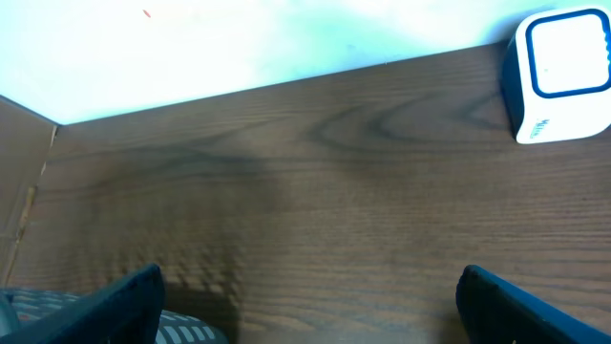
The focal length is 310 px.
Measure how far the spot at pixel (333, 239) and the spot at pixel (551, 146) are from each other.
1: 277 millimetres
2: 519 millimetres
1
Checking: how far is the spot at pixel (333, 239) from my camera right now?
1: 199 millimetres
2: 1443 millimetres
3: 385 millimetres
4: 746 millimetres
3
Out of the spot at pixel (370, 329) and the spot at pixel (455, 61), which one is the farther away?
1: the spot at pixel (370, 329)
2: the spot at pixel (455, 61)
2
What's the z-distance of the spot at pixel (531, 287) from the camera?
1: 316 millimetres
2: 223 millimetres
1
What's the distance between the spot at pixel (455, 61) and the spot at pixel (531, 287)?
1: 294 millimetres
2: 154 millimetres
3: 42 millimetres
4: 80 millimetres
1
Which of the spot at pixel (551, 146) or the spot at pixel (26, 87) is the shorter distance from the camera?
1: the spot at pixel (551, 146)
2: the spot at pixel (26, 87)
1
